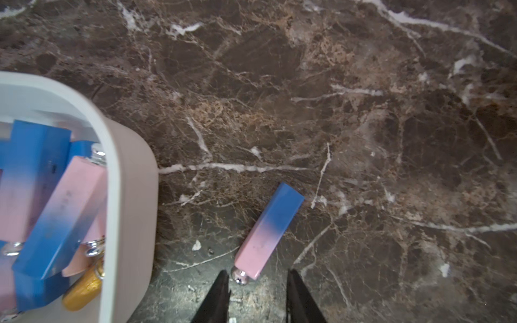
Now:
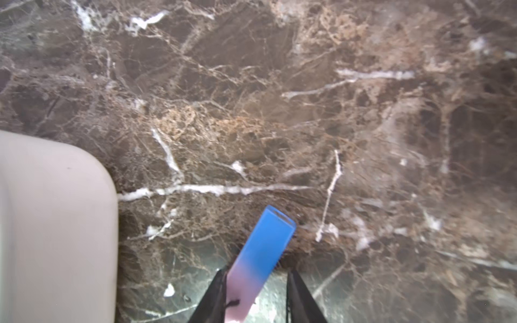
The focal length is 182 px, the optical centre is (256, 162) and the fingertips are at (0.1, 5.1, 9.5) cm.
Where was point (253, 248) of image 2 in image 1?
[274, 212]
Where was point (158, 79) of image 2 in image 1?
[193, 77]
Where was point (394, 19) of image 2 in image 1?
[372, 52]
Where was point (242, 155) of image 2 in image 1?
[259, 142]
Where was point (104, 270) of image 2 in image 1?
[152, 224]
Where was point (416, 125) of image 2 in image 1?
[382, 128]
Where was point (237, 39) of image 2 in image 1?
[258, 53]
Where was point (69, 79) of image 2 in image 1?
[113, 69]
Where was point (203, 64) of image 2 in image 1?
[230, 69]
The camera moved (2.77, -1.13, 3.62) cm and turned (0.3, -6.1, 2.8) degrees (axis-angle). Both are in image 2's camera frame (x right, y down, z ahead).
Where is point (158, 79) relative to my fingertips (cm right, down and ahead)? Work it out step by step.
In image 1: (193, 77)
Lens distortion: small
Corrected for the turn = (193, 77) rotated by (-0.3, 6.1, -2.8) degrees = (210, 83)
Parallax in x = 210 − 158 = 52 px
Pixels from centre = 210 − 256 = -46 px
Depth = (focal length × move right − pixels from centre × move ahead) / parallax = (182 × 2.77 − (-46) × 3.62) / 52 = (504.14 − (-166.52)) / 52 = 670.66 / 52 = 12.9 cm
Right of the camera ≈ -7.0 cm
Down from the camera ≈ -5.5 cm
From the fingertips = (right, down, depth) − fingertips = (-7.0, -5.5, 12.9) − (0.1, 5.1, 9.5) = (-7.1, -10.6, 3.4) cm
Between the fingers? no
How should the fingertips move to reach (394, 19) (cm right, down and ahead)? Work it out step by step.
In image 1: (372, 52)
Lens distortion: small, but non-square pixels can throw off triangulation
Depth ≈ 11.7 cm
Right of the camera ≈ 9.0 cm
Down from the camera ≈ -8.6 cm
From the fingertips = (right, down, depth) − fingertips = (9.0, -8.6, 11.7) − (0.1, 5.1, 9.5) = (8.9, -13.7, 2.2) cm
Between the fingers? no
